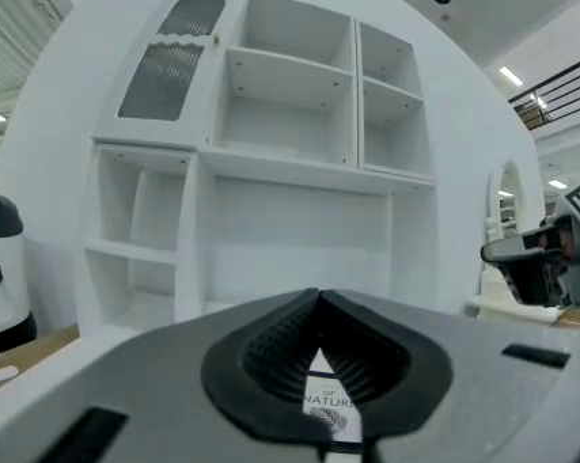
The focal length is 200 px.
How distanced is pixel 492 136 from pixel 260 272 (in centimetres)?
175.0

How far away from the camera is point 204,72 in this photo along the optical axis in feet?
1.381

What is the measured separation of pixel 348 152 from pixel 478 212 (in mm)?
988

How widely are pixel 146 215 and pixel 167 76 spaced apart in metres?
0.437

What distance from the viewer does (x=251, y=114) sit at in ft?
2.277

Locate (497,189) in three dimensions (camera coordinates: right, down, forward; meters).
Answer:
(1.280, -0.206, 0.878)

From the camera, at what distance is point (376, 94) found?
1.856 feet

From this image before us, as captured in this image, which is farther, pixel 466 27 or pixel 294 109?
pixel 466 27

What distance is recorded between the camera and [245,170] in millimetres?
593

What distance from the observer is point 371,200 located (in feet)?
2.599

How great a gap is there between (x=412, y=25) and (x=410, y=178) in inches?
55.50

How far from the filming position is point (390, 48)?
59.0cm

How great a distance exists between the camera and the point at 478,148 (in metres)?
0.904

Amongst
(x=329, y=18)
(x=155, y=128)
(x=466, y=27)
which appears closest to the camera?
(x=155, y=128)

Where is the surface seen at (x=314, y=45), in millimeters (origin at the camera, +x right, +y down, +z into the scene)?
(82, -794, 657)

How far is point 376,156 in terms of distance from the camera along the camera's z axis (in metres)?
0.775

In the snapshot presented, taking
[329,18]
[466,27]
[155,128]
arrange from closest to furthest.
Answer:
[155,128]
[329,18]
[466,27]

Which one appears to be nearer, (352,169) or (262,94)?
(352,169)

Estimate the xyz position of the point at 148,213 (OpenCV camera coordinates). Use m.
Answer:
(-0.475, -0.044, 0.637)

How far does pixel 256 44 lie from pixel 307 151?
55.0cm

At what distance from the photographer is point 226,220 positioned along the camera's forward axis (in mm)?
710

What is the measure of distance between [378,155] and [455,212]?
0.533 m

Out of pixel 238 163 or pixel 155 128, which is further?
pixel 238 163
